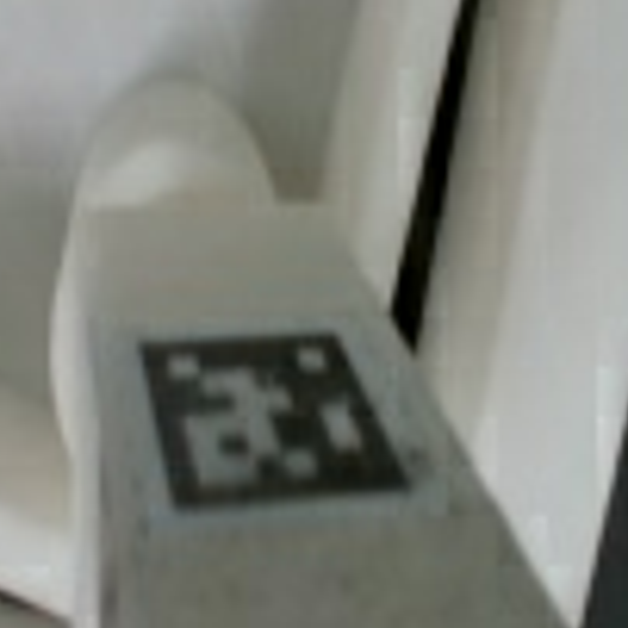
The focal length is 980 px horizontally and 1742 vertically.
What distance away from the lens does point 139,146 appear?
0.395 ft

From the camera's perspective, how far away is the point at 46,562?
12.7cm

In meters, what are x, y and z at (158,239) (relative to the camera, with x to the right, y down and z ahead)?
(-0.016, -0.004, 0.103)

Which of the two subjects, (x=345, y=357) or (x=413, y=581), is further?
(x=345, y=357)

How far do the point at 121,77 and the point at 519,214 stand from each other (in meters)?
0.06

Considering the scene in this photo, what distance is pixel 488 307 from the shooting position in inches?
5.22

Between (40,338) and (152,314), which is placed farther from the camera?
(40,338)

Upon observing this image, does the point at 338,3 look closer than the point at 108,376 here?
No

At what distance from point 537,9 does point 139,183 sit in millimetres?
52

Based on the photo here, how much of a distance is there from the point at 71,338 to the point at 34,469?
0.02 m

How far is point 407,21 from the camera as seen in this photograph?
12.2 centimetres

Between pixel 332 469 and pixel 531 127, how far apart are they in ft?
0.20

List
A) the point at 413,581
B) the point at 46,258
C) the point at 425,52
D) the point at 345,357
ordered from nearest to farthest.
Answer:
the point at 413,581
the point at 345,357
the point at 425,52
the point at 46,258

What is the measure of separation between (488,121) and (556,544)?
35 mm

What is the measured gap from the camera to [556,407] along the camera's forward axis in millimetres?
136

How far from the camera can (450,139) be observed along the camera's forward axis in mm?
148

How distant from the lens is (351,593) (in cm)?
6.8

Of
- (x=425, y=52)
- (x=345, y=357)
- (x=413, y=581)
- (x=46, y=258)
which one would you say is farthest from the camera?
(x=46, y=258)

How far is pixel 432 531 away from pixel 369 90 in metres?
0.06

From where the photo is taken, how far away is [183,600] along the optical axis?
66 millimetres

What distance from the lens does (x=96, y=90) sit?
14.7 cm

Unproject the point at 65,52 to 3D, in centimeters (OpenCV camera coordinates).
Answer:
(-3.7, -2.2, 14.5)

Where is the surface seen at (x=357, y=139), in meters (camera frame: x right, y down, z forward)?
(0.006, -0.013, 0.133)
